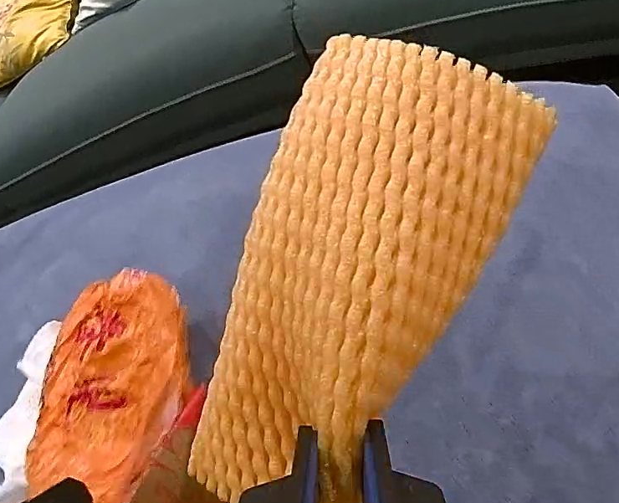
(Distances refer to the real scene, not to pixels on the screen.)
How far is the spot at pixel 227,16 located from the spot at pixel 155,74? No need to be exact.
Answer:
Looks like 15 cm.
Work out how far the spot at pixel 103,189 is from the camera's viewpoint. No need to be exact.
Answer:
The depth is 41 cm.
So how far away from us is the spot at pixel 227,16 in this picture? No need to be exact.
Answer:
I'd estimate 77 cm.
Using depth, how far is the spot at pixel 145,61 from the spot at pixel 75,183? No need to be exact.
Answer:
approx 27 cm
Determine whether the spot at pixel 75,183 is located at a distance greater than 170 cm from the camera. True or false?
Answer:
false
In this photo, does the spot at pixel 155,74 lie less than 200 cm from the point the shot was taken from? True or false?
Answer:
true
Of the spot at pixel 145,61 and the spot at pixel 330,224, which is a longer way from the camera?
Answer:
The more distant is the spot at pixel 145,61.
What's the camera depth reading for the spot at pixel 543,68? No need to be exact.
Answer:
87 cm, roughly.
